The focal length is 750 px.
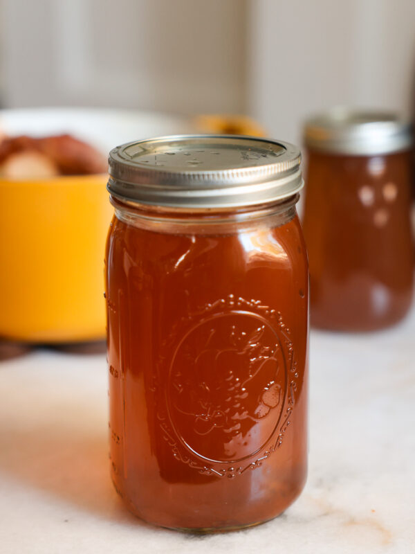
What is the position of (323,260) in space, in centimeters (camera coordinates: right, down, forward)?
(13, -2, 87)

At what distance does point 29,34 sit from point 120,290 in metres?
2.15

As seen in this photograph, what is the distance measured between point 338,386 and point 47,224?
34cm

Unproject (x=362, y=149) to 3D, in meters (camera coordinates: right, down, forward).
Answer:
(0.17, -0.14, 0.82)

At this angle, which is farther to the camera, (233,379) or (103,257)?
(103,257)

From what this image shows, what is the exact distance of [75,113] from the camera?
3.36 ft

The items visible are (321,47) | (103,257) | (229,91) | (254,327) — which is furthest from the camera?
(229,91)

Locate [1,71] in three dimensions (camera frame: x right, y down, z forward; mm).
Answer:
(-757, -752, 2750)

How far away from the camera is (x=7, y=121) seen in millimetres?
982

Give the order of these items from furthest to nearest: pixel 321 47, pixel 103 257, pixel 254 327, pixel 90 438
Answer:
pixel 321 47 → pixel 103 257 → pixel 90 438 → pixel 254 327

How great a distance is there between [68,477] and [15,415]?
5.0 inches

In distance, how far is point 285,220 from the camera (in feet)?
1.68

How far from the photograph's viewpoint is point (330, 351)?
0.84 meters

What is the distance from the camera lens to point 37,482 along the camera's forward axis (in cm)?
60

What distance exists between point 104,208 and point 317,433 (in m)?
0.31

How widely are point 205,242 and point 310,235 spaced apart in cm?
42

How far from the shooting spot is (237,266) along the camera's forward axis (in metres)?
0.48

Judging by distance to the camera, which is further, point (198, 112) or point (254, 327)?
point (198, 112)

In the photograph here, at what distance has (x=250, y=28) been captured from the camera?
2.08 meters

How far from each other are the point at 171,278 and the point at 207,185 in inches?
2.6

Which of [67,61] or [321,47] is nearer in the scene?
[321,47]

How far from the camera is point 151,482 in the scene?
52cm

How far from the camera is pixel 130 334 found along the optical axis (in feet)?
1.68
